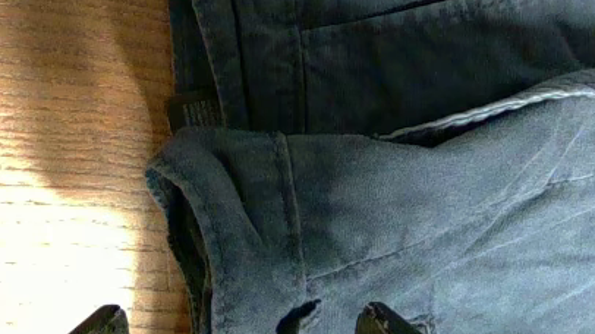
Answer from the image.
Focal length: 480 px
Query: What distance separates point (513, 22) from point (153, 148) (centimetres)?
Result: about 13.1cm
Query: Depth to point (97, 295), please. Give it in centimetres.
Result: about 15.6cm
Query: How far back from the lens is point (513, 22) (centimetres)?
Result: about 17.3cm
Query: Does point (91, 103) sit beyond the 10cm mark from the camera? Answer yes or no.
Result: yes
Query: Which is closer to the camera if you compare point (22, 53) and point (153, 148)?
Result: point (22, 53)
